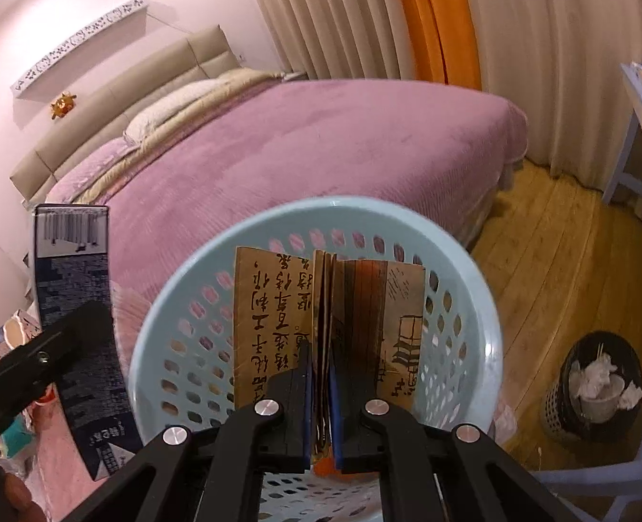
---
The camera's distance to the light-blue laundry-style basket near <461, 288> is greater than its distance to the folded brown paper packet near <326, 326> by 0.065 m.
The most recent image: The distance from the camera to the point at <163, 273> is 0.573 m.
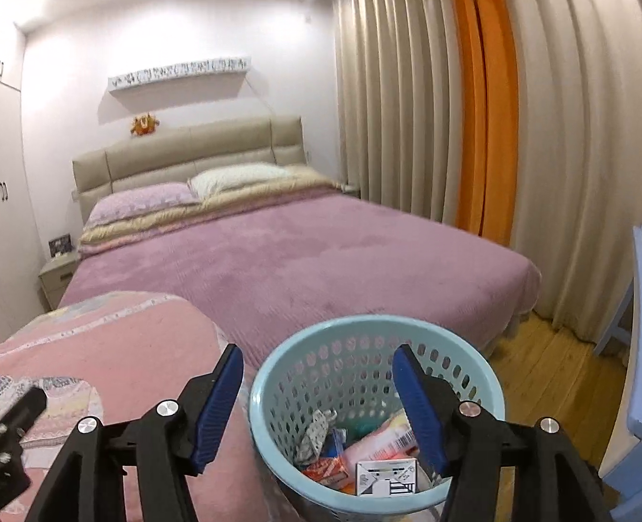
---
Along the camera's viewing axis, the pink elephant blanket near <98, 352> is 0.297 m out.
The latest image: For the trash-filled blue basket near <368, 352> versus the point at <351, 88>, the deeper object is the point at <351, 88>.
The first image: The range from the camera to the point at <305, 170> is 0.663 m.
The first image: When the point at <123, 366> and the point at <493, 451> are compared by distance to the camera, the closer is the point at <493, 451>.
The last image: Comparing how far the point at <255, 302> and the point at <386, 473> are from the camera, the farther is the point at <255, 302>.
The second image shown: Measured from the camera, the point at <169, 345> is 0.317 m away.
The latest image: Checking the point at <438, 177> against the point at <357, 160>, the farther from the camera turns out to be the point at <357, 160>.
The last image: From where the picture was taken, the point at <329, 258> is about 1.008 m away.
